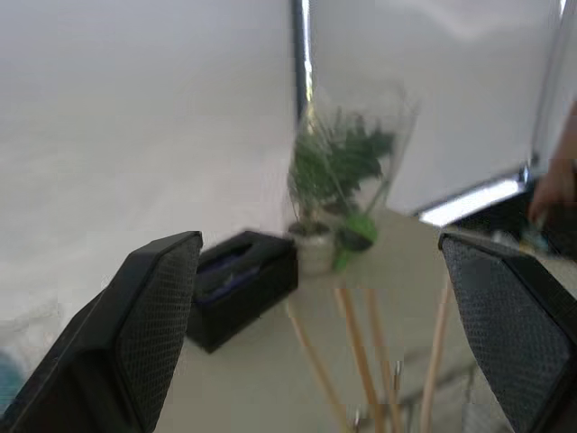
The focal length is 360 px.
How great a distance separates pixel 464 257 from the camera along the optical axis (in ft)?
0.298

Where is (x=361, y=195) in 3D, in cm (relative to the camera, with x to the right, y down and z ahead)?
(12.8, -4.0, 62.4)

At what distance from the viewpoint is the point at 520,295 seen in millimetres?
69

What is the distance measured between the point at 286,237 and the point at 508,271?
55.4 centimetres

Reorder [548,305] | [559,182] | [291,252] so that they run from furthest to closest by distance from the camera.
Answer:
[559,182] > [291,252] > [548,305]

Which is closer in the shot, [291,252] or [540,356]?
[540,356]

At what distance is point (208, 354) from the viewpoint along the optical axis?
0.506m

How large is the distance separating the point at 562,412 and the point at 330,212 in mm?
560

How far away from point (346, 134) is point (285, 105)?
25.9 centimetres

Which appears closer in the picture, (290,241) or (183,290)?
(183,290)

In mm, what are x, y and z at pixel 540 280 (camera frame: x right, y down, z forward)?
(50, 12, 70)

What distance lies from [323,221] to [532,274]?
1.815 ft

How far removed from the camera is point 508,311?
0.073m

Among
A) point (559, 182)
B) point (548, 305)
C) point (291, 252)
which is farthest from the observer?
point (559, 182)

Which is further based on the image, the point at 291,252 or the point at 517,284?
the point at 291,252

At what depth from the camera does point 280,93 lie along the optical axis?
2.663 ft

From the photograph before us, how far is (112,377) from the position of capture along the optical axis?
0.198 feet

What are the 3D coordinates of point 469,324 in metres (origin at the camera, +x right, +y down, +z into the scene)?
(0.046, 0.027, 0.090)

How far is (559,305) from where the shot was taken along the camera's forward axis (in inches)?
2.54

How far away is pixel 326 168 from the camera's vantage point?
0.580 m

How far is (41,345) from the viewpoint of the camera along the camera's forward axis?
476mm

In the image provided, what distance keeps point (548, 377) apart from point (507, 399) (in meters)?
0.014
